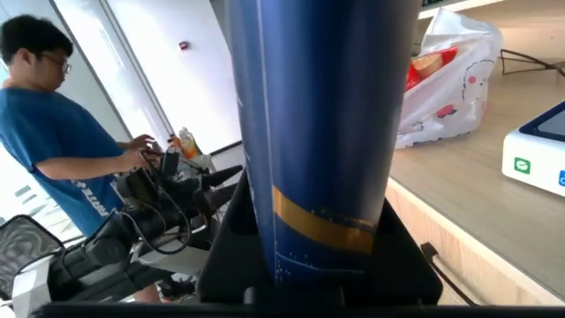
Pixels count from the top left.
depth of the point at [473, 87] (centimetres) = 42
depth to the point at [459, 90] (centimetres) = 43
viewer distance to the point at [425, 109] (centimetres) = 44
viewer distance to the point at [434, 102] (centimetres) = 44
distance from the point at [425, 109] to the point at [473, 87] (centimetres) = 7
